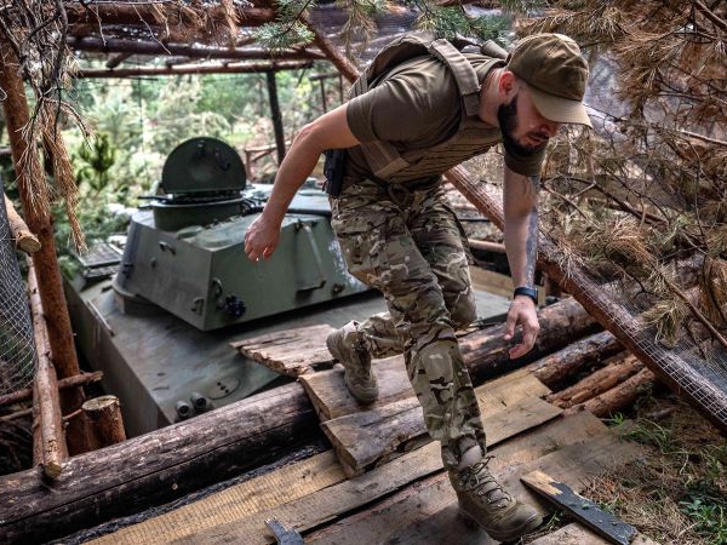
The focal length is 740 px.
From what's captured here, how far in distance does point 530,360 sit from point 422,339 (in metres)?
2.20

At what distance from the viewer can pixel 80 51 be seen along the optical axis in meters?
6.71

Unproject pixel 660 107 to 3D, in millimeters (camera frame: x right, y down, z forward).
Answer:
(2093, -1165, 5302)

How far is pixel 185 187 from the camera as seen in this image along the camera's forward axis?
19.8 feet

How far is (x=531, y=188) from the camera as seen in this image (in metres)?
3.35

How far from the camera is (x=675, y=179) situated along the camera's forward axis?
5219 millimetres

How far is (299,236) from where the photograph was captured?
5.66 metres

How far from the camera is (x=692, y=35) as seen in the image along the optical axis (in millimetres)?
4427

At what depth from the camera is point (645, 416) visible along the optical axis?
4534 mm

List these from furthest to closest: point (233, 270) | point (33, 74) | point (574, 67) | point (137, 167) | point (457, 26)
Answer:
point (137, 167)
point (233, 270)
point (457, 26)
point (33, 74)
point (574, 67)

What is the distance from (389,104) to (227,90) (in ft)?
57.5

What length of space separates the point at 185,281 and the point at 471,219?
177 inches

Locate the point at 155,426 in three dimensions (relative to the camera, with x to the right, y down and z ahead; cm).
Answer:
(-147, 109, 517)

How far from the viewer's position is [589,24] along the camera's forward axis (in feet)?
15.1

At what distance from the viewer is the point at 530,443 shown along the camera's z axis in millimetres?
4169

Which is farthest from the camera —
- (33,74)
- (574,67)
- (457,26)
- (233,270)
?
(233,270)

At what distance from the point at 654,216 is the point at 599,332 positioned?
0.99 m

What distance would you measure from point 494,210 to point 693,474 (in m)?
2.03

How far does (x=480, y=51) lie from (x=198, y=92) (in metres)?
16.5

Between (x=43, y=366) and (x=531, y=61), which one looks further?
(x=43, y=366)

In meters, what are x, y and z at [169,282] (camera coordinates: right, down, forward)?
(-1.57, 0.08, 5.91)

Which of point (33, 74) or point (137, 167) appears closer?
point (33, 74)

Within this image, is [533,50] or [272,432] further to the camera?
[272,432]
